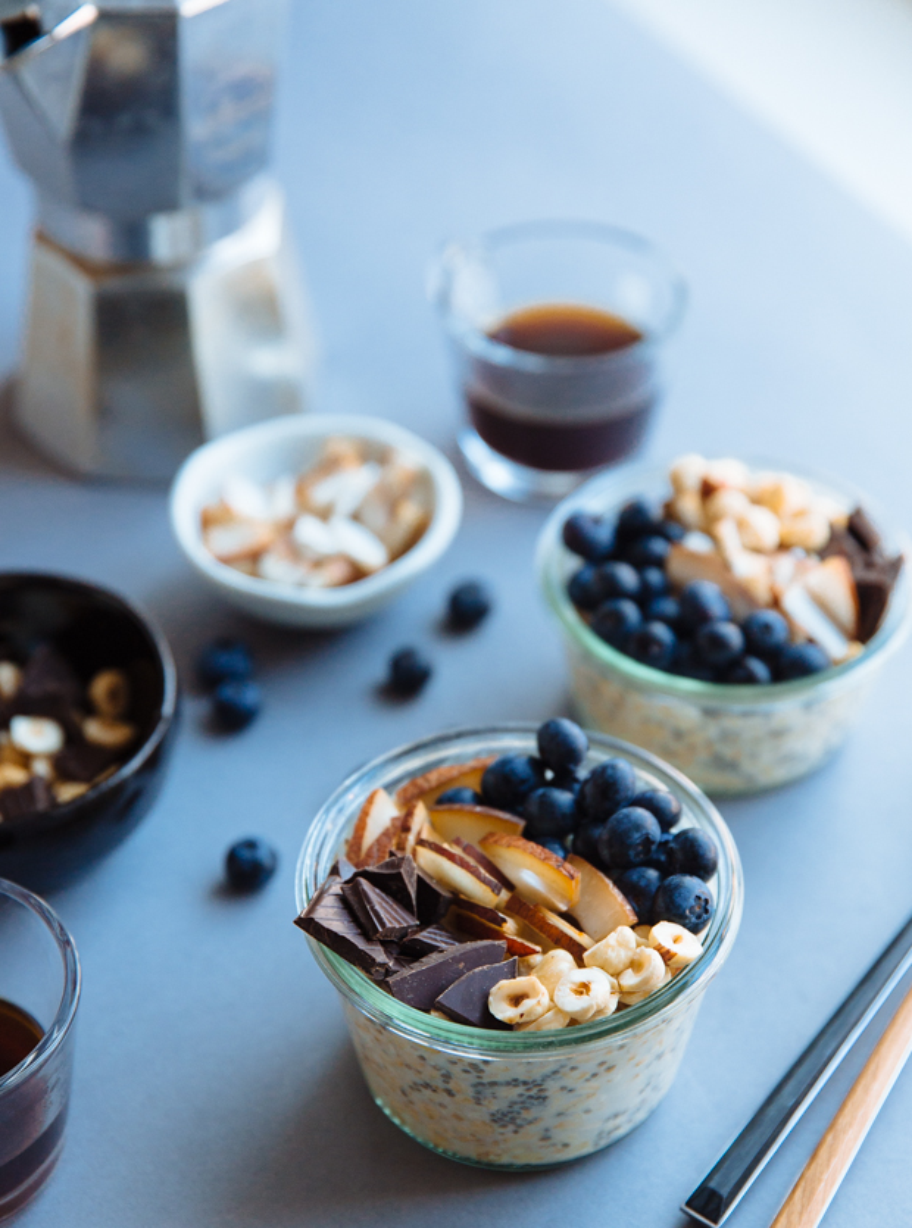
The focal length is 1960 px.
> How much distance separates the camera from the glass cup of coffee located at (555, 350) in millimetres? No need to be exact. Digits only.
667
> What margin of depth does the point at (392, 144) have over the dark chocolate shard located at (442, 972) in millimetres? No need to be exact. Digits only.
424
> Give the 3D distance separating the white ceramic bowl located at (294, 458) and the glass rim located at (519, 1040). Answer in millimetres. No need to be exact. Digits only.
281
> From the camera, how far is the glass rim located at (519, 1040) in millimetres? No need to be exact. Digits only.
434
